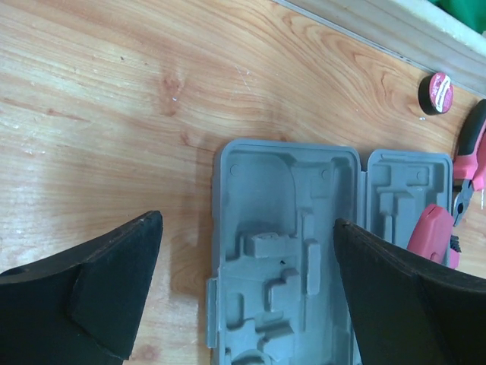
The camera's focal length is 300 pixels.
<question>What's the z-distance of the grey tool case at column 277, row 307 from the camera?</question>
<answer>Around 213 millimetres.</answer>
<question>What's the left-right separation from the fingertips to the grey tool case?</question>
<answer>Maybe 22 millimetres right.</answer>
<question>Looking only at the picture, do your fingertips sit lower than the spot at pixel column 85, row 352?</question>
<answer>No.</answer>
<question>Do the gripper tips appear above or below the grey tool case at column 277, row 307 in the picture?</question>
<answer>The gripper tips appear above the grey tool case at column 277, row 307 in the picture.</answer>
